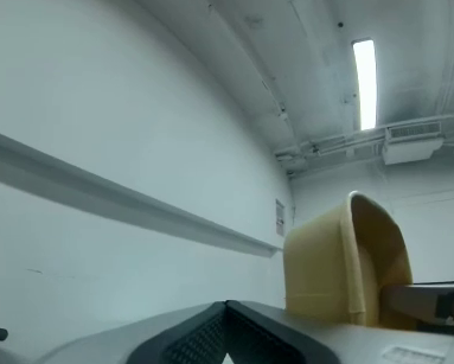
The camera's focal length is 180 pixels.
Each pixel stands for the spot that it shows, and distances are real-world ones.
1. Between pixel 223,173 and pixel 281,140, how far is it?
1.57 meters
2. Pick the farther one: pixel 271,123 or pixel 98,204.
pixel 271,123
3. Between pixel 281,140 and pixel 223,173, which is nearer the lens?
pixel 223,173
